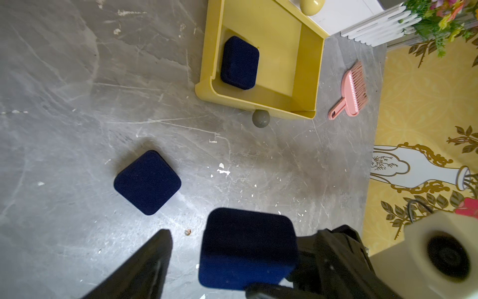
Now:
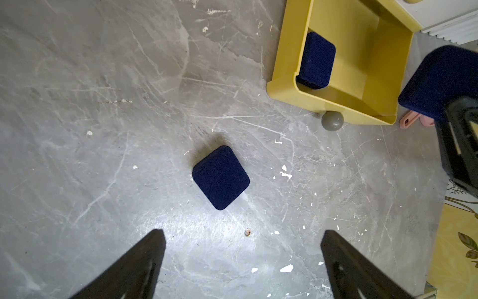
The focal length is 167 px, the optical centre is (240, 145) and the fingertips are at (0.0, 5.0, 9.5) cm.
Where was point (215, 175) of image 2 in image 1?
[140, 182]
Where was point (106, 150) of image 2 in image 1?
out of view
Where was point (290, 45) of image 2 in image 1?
[209, 49]
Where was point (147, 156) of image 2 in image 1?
[56, 170]
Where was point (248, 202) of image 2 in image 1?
[185, 202]
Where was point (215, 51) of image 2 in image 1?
[132, 54]
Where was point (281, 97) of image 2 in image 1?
[210, 99]
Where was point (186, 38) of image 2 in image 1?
[93, 40]
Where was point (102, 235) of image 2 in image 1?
[2, 264]
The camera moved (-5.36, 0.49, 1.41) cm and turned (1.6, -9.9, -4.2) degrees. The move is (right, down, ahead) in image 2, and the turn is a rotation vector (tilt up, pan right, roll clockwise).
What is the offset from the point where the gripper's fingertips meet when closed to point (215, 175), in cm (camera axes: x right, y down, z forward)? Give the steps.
In image 1: (140, 182)
Lens distortion: small
Without the rotation = (140, 182) rotated by (-1.6, 9.9, 4.2) degrees = (173, 178)
Shift in x = 173 - 215 = -42 px
Pixels from centre = 173 - 240 = -67 px
Depth = (focal length * move right - pixels from centre * move ahead) / shift = (167 * (-5.36) - (-67) * 1.41) / (-42) = (-895.12 - (-94.47)) / (-42) = -800.65 / (-42) = 19.1 cm
Right of the camera = (x - centre x) * depth / focal length = (215 - 240) * 19.1 / 167 = -2.9 cm
Down from the camera = (y - centre y) * depth / focal length = (175 - 145) * 19.1 / 167 = 3.4 cm
Offset = (right, down, depth) - fingertips = (-2.9, 3.4, 19.1) - (0.0, 5.0, 9.5) = (-2.9, -1.6, 9.6) cm
Would closing now pinch that exact spot? no
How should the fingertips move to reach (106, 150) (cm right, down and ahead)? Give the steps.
In image 1: out of view, so can't triangulate
Depth: about 16.8 cm
Right of the camera = (x - centre x) * depth / focal length = (106 - 240) * 16.8 / 167 = -13.5 cm
Down from the camera = (y - centre y) * depth / focal length = (150 - 145) * 16.8 / 167 = 0.5 cm
Offset = (right, down, depth) - fingertips = (-13.5, 0.5, 16.8) - (0.0, 5.0, 9.5) = (-13.5, -4.5, 7.3) cm
Would closing now pinch that exact spot? no
